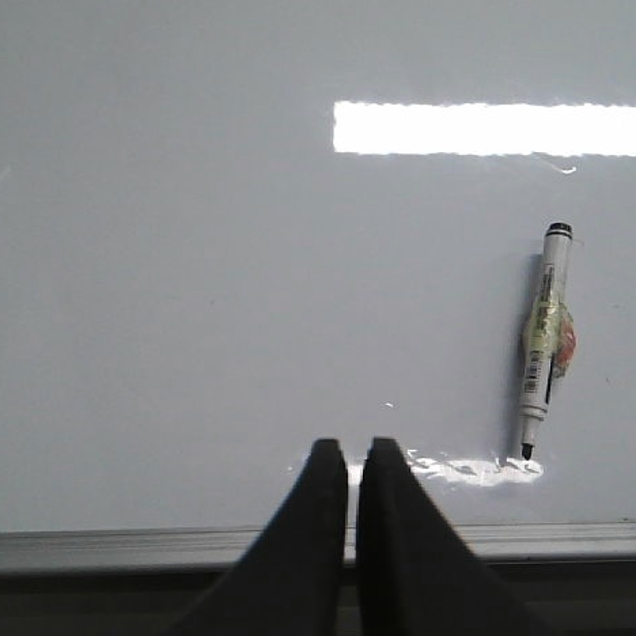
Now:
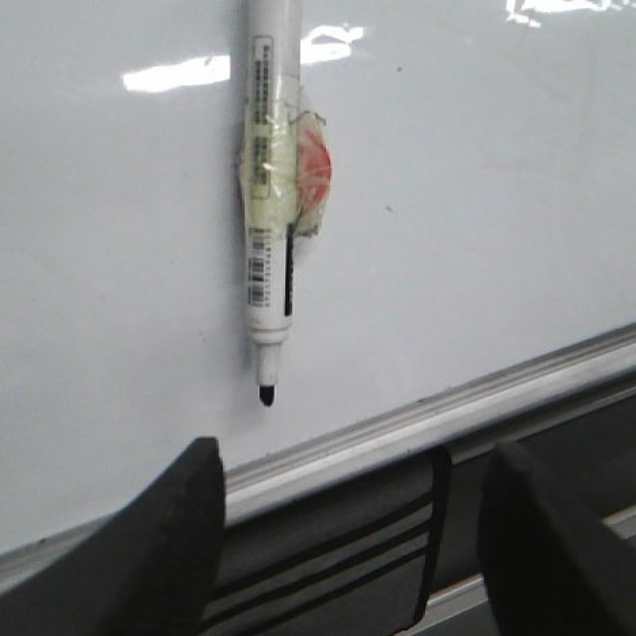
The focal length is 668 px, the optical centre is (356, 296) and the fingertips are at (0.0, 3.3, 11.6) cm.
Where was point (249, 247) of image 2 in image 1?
[529, 361]
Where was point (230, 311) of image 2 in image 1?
[503, 413]
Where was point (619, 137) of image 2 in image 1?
out of view
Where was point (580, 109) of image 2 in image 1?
out of view
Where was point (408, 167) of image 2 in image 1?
[621, 359]
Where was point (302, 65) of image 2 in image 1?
[566, 285]
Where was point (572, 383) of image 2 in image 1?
out of view
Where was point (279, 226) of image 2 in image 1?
[547, 351]
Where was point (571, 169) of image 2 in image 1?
out of view
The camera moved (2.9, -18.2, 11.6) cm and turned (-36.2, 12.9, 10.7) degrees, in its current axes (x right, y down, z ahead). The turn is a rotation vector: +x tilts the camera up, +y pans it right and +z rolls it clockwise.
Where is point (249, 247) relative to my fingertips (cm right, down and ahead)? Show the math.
Match in image 1: (529, 361)
Lens distortion: small
With the camera's turn undone = (529, 361) rotated by (36.2, -12.9, -10.7) degrees = (352, -118)
Disparity in y = -118 - 247 = -365 px
Pixels from centre = -118 - 296 = -414 px
Depth = (focal length × move down - pixels from centre × move ahead) / disparity = (668 × (-18.2) - (-414) × 11.6) / (-365) = (-12157.6 - (-4802.4)) / (-365) = -7355.2 / (-365) = 20.2 cm
Right of the camera = (x - centre x) × depth / focal length = (249 - 356) × 20.2 / 668 = -3.2 cm
Down from the camera = (y - centre y) × depth / focal length = (247 - 296) × 20.2 / 668 = -1.5 cm
Offset = (right, down, depth) - fingertips = (-3.2, -1.5, 20.2) - (0.0, 3.3, 11.6) = (-3.2, -4.8, 8.6) cm
Between the fingers? no
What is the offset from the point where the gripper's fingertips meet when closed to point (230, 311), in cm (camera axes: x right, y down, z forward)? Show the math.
Match in image 1: (503, 413)
Lens distortion: small
With the camera's turn undone = (503, 413) rotated by (36.2, -12.9, -10.7) degrees = (331, -49)
Disparity in y = -49 - 311 = -360 px
Pixels from centre = -49 - 296 = -345 px
Depth = (focal length × move down - pixels from centre × move ahead) / disparity = (668 × (-18.2) - (-345) × 11.6) / (-360) = (-12157.6 - (-4002)) / (-360) = -8155.6 / (-360) = 22.7 cm
Right of the camera = (x - centre x) × depth / focal length = (230 - 356) × 22.7 / 668 = -4.3 cm
Down from the camera = (y - centre y) × depth / focal length = (311 - 296) × 22.7 / 668 = 0.5 cm
Offset = (right, down, depth) - fingertips = (-4.3, 0.5, 22.7) - (0.0, 3.3, 11.6) = (-4.3, -2.8, 11.1) cm
Between the fingers? no
